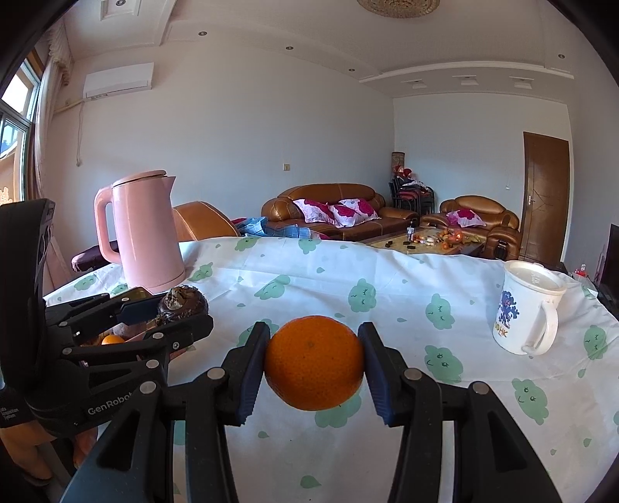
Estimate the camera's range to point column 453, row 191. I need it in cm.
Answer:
348.7 centimetres
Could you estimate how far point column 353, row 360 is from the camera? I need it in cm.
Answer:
9.3 centimetres
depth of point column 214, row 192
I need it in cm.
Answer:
240.2 centimetres
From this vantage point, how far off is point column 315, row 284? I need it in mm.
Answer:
388 millimetres
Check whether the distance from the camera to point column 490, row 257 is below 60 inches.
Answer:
no
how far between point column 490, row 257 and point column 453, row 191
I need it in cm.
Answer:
167.4 centimetres
